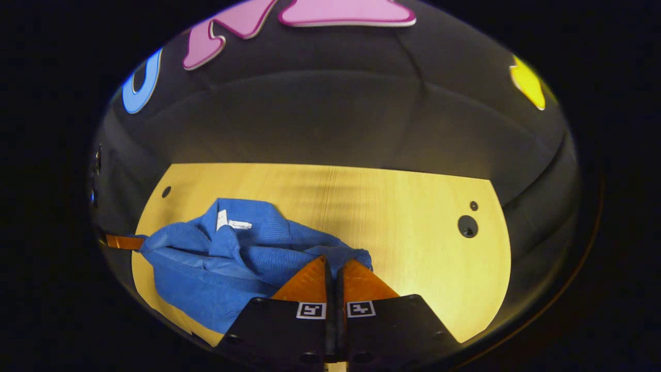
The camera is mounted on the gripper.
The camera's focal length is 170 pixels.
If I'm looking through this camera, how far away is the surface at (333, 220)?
Roughly 279 millimetres from the viewpoint.

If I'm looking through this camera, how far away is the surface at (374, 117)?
Roughly 226 millimetres from the viewpoint.

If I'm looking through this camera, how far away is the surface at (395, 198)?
Roughly 296 millimetres from the viewpoint.

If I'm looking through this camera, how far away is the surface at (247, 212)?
Roughly 294 millimetres from the viewpoint.

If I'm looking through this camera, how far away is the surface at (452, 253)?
Roughly 207 millimetres from the viewpoint.

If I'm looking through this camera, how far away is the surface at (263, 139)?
Roughly 305 millimetres from the viewpoint.

